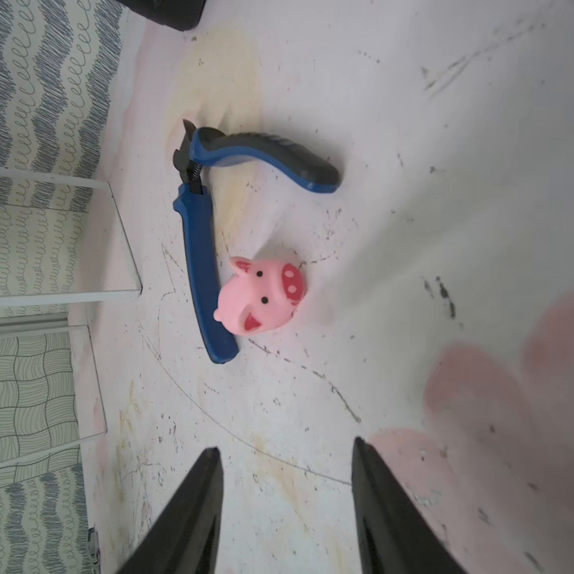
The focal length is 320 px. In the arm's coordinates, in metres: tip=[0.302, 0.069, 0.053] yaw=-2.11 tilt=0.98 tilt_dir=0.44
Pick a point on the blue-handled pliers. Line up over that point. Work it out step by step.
Blue-handled pliers: at (199, 268)
Going straight down, the gripper lands at: (377, 425)
Offset right in the picture ≈ -0.118 m
Offset up in the picture ≈ 0.060 m
Picture right, in the arm's axes = (cos(yaw), sin(yaw)) = (cos(-2.11), sin(-2.11)) = (-0.513, -0.858)
Picture up, in the arm's axes = (-sin(yaw), cos(yaw)) = (0.858, -0.513)
Move = offset right × picture right + offset up × picture up = -0.118 × (-0.513, -0.858) + 0.060 × (0.858, -0.513) = (0.112, 0.070) m
New position = tip + move = (0.302, 0.069) + (0.112, 0.070) = (0.414, 0.139) m
Length of the move = √(0.112² + 0.070²) = 0.132 m
Lined up to begin with (within 0.02 m)? 0.132 ≥ 0.02, so no
